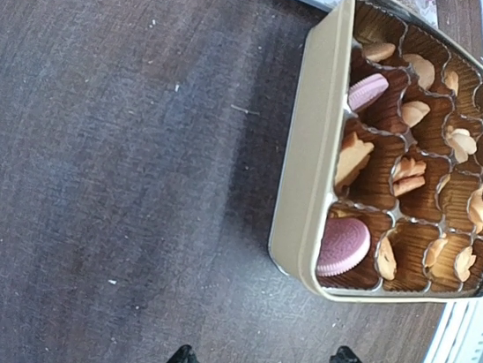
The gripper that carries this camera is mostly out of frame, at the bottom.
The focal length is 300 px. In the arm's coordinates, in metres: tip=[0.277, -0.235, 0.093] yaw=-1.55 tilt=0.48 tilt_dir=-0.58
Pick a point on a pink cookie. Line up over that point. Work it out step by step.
Pink cookie: at (346, 242)
Going straight down, the gripper lands at: (224, 289)
Offset right in the picture ~ 0.062 m
Offset up in the picture ~ 0.033 m
Picture right, in the arm's axes = (cos(yaw), sin(yaw)) = (cos(-1.55), sin(-1.55)) = (0.021, -1.000)
Picture up, in the arm's axes = (-sin(yaw), cos(yaw)) = (1.000, 0.021)
Move = offset right * picture right + offset up * picture up = 0.062 * (0.021, -1.000) + 0.033 * (1.000, 0.021) = (0.034, -0.061) m
New position = tip + move = (0.277, -0.235) + (0.034, -0.061) = (0.311, -0.296) m
Length of the move = sqrt(0.034**2 + (-0.061)**2) = 0.070 m
Lined up before moving (within 0.02 m)? 0.070 >= 0.02, so no
